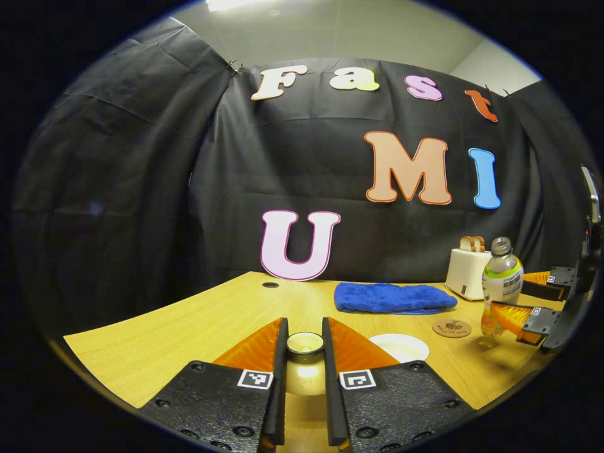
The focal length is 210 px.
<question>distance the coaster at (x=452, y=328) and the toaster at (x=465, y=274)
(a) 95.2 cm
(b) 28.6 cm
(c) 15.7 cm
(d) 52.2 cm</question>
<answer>b</answer>
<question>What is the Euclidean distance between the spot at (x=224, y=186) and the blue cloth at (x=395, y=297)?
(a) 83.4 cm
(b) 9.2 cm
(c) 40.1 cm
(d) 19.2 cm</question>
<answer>a</answer>
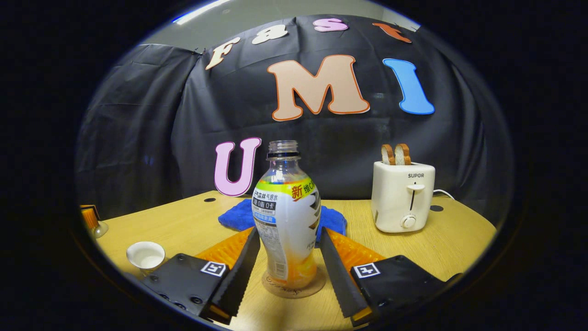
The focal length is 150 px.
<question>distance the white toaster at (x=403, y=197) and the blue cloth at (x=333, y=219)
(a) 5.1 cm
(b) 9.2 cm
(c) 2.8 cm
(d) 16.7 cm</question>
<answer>d</answer>
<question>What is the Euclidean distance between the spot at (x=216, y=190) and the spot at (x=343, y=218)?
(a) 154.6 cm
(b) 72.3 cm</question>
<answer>b</answer>
